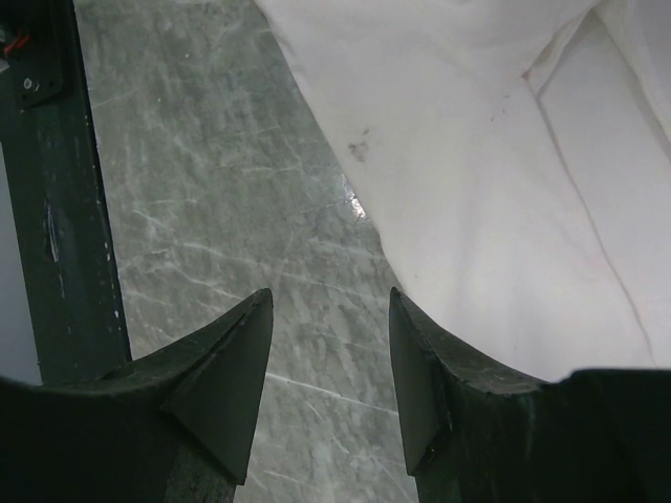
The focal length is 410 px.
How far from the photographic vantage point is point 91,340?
15.03 inches

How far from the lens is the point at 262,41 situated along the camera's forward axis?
309mm

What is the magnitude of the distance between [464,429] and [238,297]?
287 millimetres

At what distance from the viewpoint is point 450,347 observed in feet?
0.303

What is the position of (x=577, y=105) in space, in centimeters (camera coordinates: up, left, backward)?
(8.1, -13.1, -22.9)

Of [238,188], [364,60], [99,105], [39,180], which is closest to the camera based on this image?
[364,60]

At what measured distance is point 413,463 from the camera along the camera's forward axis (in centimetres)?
9.7

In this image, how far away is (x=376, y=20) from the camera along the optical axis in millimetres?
264

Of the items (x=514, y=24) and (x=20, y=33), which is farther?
(x=20, y=33)

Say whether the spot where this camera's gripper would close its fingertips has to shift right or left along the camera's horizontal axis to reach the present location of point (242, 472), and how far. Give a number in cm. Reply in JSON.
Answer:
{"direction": "left", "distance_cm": 2.2}

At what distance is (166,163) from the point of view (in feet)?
1.138

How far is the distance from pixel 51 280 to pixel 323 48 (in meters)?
0.338

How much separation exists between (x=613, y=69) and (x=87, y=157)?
1.367 feet

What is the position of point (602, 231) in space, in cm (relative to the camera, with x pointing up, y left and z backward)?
(1.0, -14.4, -22.8)

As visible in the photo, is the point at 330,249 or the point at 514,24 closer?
the point at 514,24

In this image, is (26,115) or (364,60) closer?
(364,60)

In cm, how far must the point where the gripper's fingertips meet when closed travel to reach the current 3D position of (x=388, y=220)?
12.7

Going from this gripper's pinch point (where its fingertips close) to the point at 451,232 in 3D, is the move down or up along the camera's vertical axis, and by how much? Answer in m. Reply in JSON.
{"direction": "up", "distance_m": 0.029}

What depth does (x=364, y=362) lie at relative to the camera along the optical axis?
28.6cm

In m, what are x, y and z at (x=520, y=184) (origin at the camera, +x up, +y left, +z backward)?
(0.038, -0.103, -0.239)

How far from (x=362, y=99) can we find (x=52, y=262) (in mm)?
338

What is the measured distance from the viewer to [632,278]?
0.733 feet

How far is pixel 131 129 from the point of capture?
0.361m

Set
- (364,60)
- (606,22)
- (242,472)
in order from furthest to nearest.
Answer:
(364,60) → (606,22) → (242,472)

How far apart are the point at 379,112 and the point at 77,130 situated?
11.72 inches

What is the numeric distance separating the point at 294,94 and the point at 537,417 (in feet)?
0.968

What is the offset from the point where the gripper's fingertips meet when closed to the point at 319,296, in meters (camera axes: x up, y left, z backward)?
(-0.015, 0.012, -0.148)
